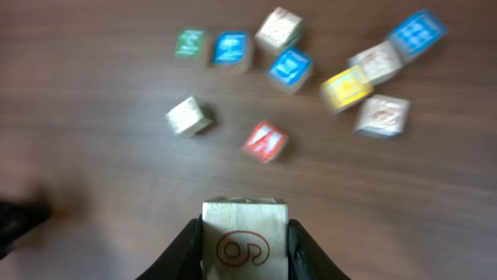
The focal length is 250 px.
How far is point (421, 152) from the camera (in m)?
0.245
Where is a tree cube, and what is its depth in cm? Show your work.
Pixel: (384, 109)
Edge pixels: (378, 135), (386, 96)
Size in pixels = sqrt((386 - 378)^2 + (135 - 96)^2) = 40 px
Physical size: about 3.6 cm
Distance = focal length * physical size / size in pixels = 250 * 3.6 / 40 = 22.5 cm
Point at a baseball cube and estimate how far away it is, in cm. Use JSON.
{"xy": [187, 120], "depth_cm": 27.9}
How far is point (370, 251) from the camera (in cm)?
24.8
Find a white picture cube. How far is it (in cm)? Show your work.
Pixel: (278, 35)
Edge pixels: (264, 21), (296, 42)
Size in pixels = sqrt((296 - 264)^2 + (42 - 21)^2) = 38 px
Physical size: about 4.1 cm
Distance = focal length * physical size / size in pixels = 250 * 4.1 / 38 = 27.0 cm
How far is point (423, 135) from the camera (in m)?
0.246
